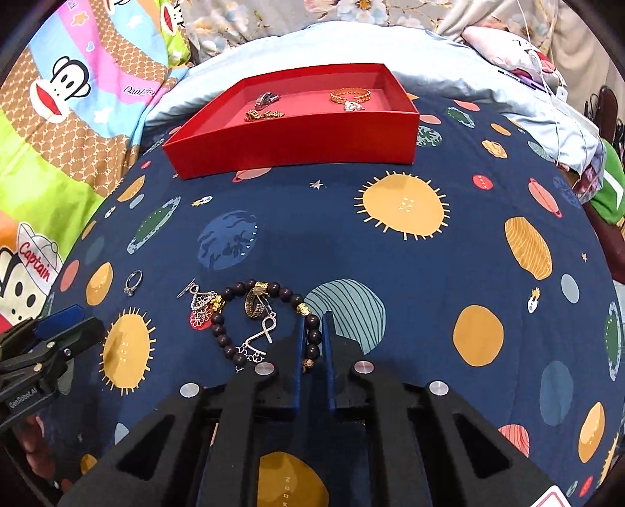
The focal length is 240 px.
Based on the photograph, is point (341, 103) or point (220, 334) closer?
point (220, 334)

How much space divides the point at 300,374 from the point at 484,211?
0.572 ft

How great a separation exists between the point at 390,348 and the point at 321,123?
164 mm

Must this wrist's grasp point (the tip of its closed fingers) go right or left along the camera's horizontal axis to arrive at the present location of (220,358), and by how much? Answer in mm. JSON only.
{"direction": "left", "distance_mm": 54}

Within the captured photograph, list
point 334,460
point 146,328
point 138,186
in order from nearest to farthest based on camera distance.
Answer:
point 334,460
point 146,328
point 138,186

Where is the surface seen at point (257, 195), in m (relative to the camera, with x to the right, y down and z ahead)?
(-0.046, -0.056, 0.191)

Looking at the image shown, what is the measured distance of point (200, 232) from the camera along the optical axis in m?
0.180

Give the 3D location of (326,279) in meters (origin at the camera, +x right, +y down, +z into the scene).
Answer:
(0.007, 0.010, 0.142)

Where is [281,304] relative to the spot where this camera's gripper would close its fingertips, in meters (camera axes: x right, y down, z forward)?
(-0.020, -0.013, 0.009)

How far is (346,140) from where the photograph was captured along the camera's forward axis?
176 millimetres

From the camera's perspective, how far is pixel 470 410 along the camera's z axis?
0.051 metres

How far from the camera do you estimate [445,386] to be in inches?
2.48

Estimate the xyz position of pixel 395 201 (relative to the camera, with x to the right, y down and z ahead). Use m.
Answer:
(0.060, -0.045, 0.166)

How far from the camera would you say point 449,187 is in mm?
169

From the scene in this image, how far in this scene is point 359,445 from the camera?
9.0 centimetres

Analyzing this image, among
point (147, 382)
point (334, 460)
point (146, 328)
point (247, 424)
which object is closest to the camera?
point (247, 424)

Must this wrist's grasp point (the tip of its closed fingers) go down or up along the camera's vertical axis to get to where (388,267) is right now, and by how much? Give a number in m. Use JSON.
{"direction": "up", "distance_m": 0.034}

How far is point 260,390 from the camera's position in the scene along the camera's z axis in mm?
70

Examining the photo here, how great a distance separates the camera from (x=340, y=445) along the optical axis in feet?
0.301

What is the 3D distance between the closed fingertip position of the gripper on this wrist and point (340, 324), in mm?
14

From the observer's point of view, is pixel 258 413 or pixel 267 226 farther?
pixel 267 226

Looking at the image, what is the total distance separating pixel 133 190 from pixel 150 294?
0.663 ft

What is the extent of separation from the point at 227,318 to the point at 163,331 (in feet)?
0.173

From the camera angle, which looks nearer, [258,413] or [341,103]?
[258,413]

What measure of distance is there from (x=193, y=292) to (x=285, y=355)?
0.312 ft

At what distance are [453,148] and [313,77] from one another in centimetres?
25.6

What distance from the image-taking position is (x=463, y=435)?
0.153ft
